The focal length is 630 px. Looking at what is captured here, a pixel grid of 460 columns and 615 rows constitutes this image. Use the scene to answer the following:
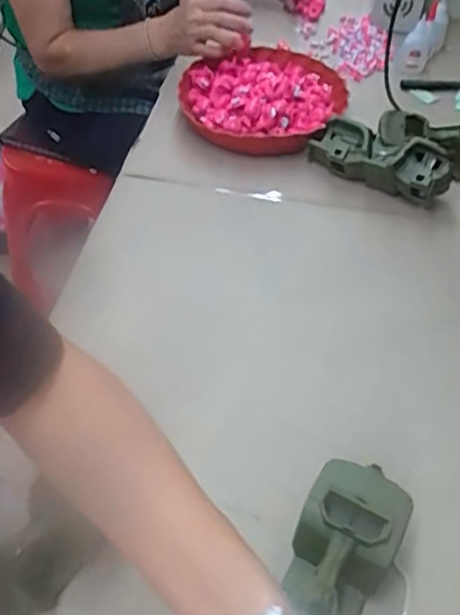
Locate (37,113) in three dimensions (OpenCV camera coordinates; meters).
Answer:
(-0.364, -0.366, 1.180)

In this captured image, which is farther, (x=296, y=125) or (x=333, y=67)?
(x=333, y=67)

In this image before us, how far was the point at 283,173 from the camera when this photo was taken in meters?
0.862

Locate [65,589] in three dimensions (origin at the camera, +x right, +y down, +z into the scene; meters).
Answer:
(-0.135, 0.231, 0.516)

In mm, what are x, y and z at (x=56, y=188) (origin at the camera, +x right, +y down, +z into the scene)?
(-356, -245, 1284)

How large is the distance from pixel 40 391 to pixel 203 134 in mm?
595

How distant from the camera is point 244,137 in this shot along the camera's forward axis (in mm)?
843

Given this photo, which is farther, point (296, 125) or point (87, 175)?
point (87, 175)

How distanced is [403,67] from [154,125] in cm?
41.1

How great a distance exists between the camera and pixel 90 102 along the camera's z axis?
112.1 centimetres

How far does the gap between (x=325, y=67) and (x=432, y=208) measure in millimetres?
319

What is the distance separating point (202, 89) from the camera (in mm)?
913

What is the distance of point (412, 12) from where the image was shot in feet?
3.642

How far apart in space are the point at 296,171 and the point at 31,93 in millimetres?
568

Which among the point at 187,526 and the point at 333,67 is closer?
the point at 187,526

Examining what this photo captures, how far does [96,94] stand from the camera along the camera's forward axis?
3.765 feet

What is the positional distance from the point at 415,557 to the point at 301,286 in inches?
15.19

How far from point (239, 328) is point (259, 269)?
9.7 centimetres

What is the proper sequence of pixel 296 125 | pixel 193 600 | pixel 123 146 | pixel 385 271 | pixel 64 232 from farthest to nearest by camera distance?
pixel 64 232, pixel 123 146, pixel 296 125, pixel 385 271, pixel 193 600

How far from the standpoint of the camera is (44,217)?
133.8 centimetres

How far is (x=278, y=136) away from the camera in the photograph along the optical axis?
0.850 meters

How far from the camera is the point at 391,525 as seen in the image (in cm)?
50.3

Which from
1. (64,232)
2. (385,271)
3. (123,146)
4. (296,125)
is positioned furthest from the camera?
(64,232)
